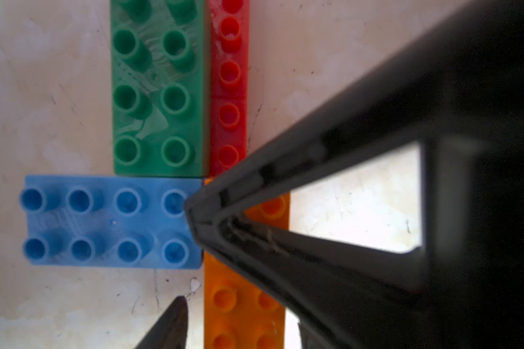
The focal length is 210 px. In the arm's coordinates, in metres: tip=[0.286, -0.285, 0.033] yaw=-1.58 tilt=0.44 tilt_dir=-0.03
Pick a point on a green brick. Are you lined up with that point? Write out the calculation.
Green brick: at (160, 30)
Where the gripper would land: (242, 308)
Gap right in the image ≈ -0.027 m
Gap up in the image ≈ 0.102 m
Image right, in the arm's axes = (cos(yaw), sin(yaw)) = (cos(-1.58), sin(-1.58)) = (-0.009, -1.000)
Image up, in the arm's axes = (-sin(yaw), cos(yaw)) = (1.000, -0.009)
Move = gap right × image right + gap up × image up = -0.027 × (-0.009, -1.000) + 0.102 × (1.000, -0.009) = (0.102, 0.026) m
Target = tip + move = (0.286, -0.285) + (0.102, 0.026) = (0.388, -0.259) m
Distance to move = √(0.102² + 0.026²) = 0.105 m
Lined up (within 0.02 m)? 0.105 ≥ 0.02, so no
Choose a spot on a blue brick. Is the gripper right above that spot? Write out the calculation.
Blue brick: at (97, 220)
Where the gripper would land: (242, 308)
Gap right in the image ≈ -0.050 m
Gap up in the image ≈ 0.041 m
Image right, in the arm's axes = (cos(yaw), sin(yaw)) = (cos(-1.58), sin(-1.58)) = (-0.009, -1.000)
Image up, in the arm's axes = (-sin(yaw), cos(yaw)) = (1.000, -0.009)
Move = gap right × image right + gap up × image up = -0.050 × (-0.009, -1.000) + 0.041 × (1.000, -0.009) = (0.041, 0.050) m
Target = tip + move = (0.286, -0.285) + (0.041, 0.050) = (0.327, -0.235) m
Distance to move = √(0.041² + 0.050²) = 0.065 m
Lined up (within 0.02 m)? 0.065 ≥ 0.02, so no
